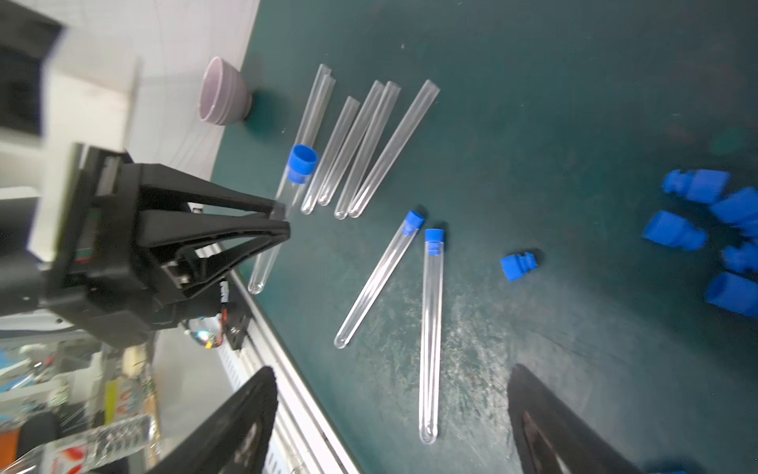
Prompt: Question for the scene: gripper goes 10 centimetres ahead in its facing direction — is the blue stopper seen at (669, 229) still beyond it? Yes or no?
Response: no

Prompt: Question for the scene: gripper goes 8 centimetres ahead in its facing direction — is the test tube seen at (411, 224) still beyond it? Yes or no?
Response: yes

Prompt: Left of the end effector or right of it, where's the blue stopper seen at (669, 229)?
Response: right

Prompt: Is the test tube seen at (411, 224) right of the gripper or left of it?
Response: right

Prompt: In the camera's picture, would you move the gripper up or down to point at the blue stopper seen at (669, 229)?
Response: up

